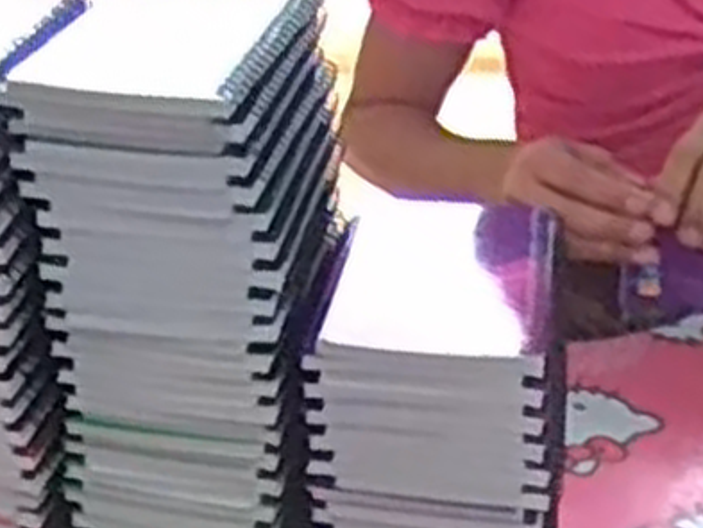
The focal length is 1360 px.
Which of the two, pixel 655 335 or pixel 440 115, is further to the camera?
pixel 440 115

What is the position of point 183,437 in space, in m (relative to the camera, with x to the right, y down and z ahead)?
(-0.066, 0.068, 0.532)

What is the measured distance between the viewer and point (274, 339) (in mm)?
506

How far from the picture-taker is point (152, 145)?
481 millimetres

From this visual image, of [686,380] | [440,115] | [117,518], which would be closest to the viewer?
[117,518]

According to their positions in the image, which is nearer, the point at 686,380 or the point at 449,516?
the point at 449,516

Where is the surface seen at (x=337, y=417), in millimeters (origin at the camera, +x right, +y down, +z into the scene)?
(-6, 58, 519)

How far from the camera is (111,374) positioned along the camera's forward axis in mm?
525

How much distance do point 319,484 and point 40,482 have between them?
0.113 meters

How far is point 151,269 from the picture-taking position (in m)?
0.498

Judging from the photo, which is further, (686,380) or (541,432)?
(686,380)

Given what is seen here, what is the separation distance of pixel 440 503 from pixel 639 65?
0.582 m

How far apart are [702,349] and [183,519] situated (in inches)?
16.93

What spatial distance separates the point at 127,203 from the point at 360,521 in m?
0.158

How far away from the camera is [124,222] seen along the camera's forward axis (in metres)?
0.494

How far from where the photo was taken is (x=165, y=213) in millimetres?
487

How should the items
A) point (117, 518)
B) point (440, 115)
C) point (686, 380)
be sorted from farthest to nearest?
point (440, 115), point (686, 380), point (117, 518)

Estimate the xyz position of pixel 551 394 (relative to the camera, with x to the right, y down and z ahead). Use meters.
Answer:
(0.073, 0.049, 0.515)

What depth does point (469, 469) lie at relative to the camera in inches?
20.52

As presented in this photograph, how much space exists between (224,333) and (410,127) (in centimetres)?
66.1

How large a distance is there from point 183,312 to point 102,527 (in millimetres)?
111

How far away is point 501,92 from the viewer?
1145mm

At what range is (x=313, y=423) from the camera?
519 millimetres
